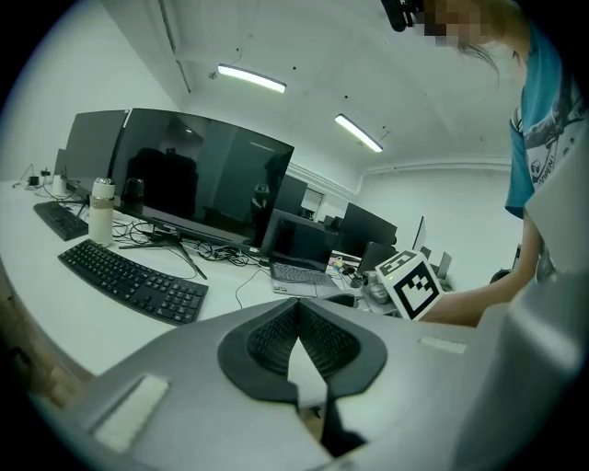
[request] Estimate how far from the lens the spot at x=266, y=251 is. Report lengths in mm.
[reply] around 628 mm
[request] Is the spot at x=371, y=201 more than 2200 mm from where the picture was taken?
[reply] yes
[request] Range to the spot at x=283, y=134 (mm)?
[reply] around 2795 mm
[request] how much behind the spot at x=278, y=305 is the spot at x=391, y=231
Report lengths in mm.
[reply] around 991 mm
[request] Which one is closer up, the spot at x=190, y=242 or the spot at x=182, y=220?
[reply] the spot at x=182, y=220
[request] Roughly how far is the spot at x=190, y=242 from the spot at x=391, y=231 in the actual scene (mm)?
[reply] around 1407 mm
